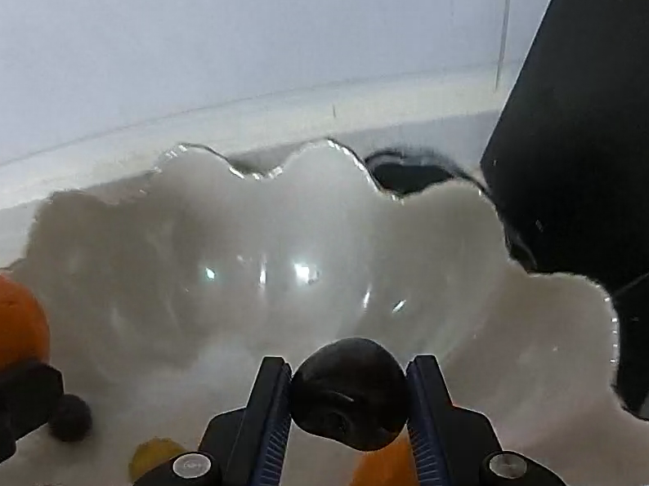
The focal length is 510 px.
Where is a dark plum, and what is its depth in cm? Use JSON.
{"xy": [349, 392], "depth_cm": 11.0}
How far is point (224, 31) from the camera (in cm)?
22.2
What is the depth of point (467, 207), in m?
0.186
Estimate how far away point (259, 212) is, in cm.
21.3
